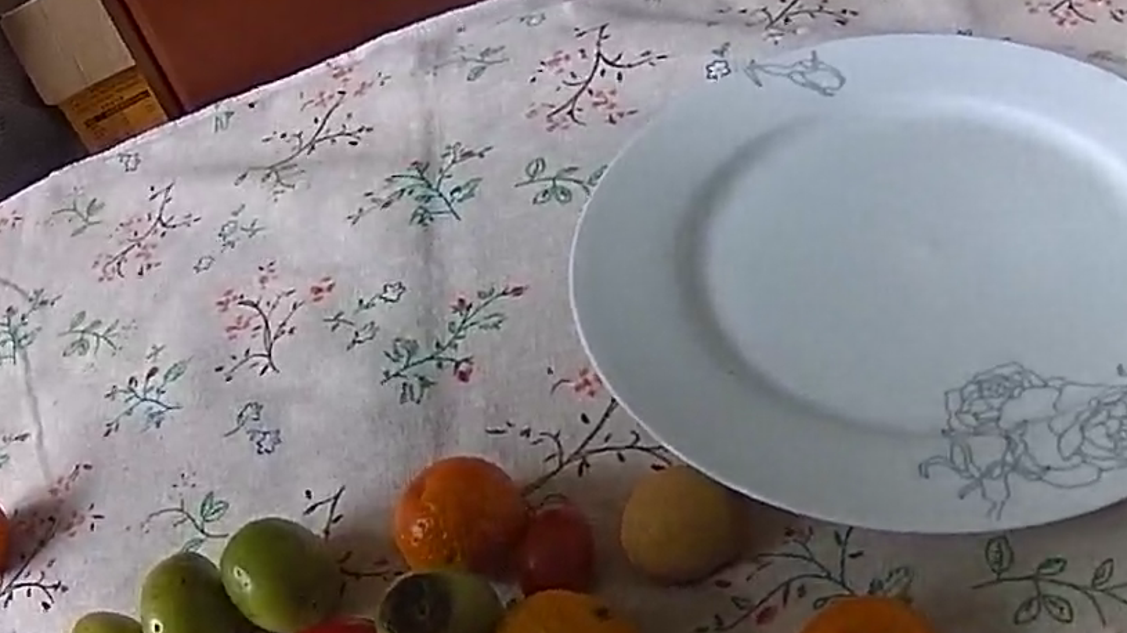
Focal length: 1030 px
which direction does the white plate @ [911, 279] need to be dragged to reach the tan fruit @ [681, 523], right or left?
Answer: left
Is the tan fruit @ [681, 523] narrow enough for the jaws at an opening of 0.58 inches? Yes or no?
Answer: no
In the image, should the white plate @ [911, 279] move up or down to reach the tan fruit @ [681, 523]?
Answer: down
